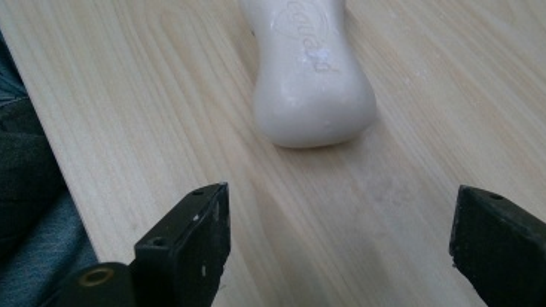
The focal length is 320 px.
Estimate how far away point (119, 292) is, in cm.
5.6
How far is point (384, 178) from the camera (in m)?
0.147
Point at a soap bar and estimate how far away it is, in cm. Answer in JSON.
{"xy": [310, 70], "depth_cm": 12.5}
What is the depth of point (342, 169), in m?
0.147
